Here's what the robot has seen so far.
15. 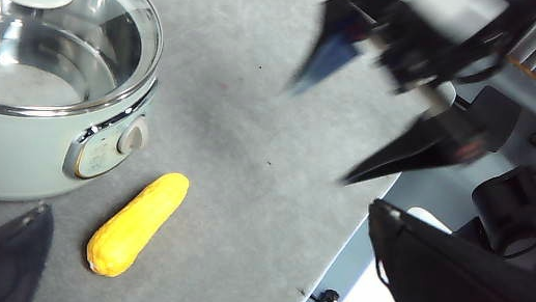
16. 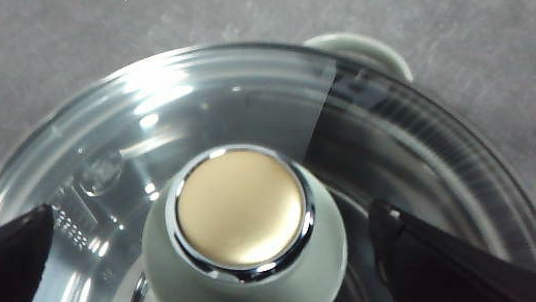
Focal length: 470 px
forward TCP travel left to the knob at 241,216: 1.0 centimeters.
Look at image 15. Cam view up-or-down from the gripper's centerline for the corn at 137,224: Down.
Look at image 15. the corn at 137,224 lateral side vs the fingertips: Left.
